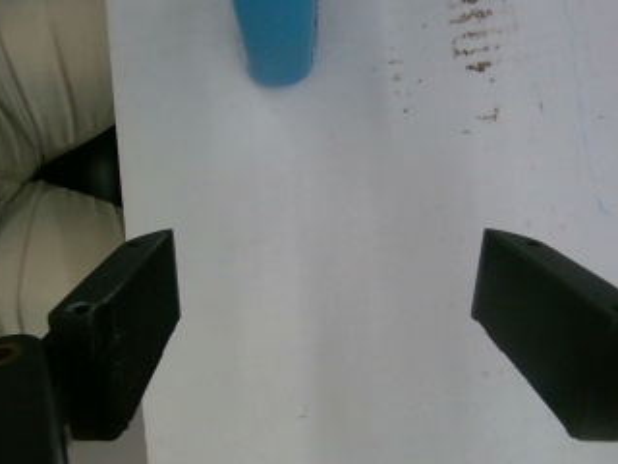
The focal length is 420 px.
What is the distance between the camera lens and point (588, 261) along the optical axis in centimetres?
27.3

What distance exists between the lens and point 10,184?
38.8 centimetres

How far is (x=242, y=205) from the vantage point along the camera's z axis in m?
0.263

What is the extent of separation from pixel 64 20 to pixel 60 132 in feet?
0.353

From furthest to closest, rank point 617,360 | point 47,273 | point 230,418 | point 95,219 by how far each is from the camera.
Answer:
point 95,219 > point 47,273 > point 230,418 > point 617,360

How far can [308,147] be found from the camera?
26.7cm

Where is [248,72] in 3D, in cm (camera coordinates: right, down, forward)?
(-3.7, -9.7, 25.4)

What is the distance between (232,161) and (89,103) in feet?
0.812

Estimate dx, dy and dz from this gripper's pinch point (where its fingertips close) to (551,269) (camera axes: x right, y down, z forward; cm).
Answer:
(4.2, 0.1, -3.3)

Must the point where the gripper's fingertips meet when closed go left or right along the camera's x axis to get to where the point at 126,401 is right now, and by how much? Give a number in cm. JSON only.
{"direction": "left", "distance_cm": 3.5}

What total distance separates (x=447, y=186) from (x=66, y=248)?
32.9 centimetres

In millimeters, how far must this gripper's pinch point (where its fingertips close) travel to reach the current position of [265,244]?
153

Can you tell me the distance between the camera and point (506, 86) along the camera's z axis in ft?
0.905

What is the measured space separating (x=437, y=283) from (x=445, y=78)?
0.131 m

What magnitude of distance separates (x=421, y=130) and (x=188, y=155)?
5.89 inches

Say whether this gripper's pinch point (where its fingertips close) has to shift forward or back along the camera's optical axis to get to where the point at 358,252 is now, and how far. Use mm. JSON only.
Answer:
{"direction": "forward", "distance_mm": 153}

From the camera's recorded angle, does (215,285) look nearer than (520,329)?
No

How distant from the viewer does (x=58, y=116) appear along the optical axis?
1.333 feet

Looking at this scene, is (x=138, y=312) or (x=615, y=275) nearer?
(x=138, y=312)

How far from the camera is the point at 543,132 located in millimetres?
275

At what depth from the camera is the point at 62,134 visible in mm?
421

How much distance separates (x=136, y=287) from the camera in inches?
3.06

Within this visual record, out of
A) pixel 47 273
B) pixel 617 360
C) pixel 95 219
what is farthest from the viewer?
pixel 95 219

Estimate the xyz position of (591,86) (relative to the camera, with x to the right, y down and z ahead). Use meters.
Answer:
(0.182, -0.094, 0.279)

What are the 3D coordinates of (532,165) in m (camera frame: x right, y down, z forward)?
(0.142, -0.043, 0.274)

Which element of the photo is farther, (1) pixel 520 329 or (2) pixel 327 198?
(2) pixel 327 198

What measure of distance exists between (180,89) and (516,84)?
21.6 centimetres
